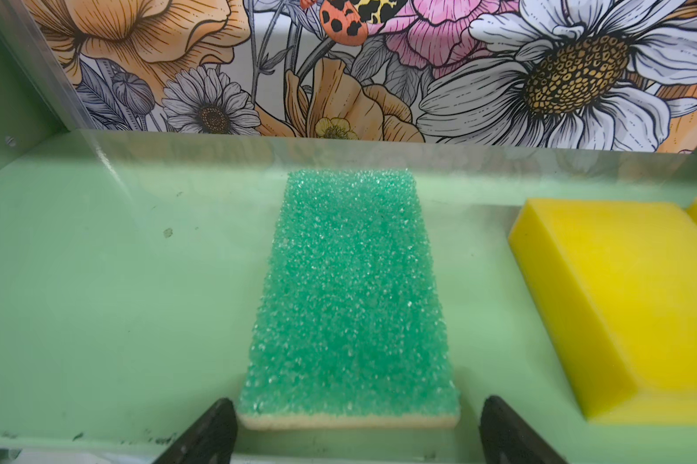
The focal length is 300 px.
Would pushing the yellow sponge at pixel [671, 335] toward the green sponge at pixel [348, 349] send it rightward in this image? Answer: no
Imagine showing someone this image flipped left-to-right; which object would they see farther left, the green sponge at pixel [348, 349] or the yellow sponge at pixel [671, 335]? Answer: the yellow sponge
